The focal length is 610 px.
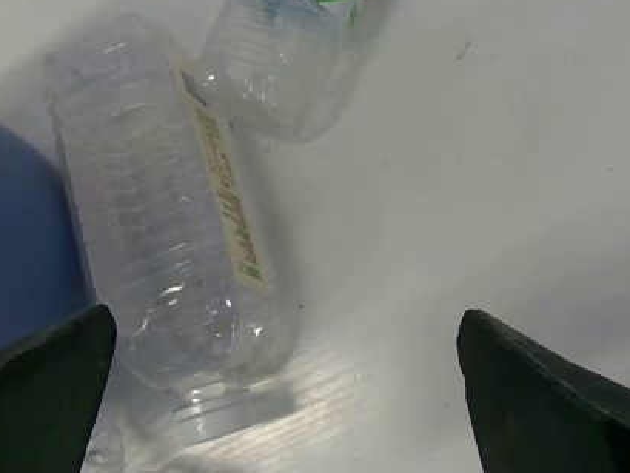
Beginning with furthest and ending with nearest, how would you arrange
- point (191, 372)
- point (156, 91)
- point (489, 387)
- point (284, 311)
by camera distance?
1. point (284, 311)
2. point (156, 91)
3. point (191, 372)
4. point (489, 387)

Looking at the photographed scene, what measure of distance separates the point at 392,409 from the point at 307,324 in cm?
6.6

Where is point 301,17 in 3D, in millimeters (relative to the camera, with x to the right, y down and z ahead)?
(-8, -121, 336)

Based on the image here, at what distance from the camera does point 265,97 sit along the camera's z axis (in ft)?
1.12

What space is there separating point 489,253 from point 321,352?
0.353ft

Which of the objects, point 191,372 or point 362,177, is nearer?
point 191,372

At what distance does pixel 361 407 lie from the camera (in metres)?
0.33

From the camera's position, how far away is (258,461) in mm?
338

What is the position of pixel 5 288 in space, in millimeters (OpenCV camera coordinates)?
(-145, 25, 280)

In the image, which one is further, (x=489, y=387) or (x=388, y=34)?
(x=388, y=34)

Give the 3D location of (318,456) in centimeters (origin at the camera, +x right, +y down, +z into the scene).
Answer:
(0.2, 12.1, 33.1)

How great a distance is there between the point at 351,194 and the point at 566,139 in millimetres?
121

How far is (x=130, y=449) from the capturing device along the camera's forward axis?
1.172 ft

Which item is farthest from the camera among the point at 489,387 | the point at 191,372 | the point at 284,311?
the point at 284,311

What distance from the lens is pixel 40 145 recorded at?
16.42 inches

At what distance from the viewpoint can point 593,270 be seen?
31.5 cm

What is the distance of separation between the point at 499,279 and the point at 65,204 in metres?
0.25

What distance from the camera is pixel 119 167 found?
1.045ft

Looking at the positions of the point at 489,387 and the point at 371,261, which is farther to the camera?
the point at 371,261

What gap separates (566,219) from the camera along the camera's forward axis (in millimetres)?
323

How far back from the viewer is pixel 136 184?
31.5 centimetres

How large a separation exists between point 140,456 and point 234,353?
0.11 metres

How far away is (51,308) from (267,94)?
0.17 m
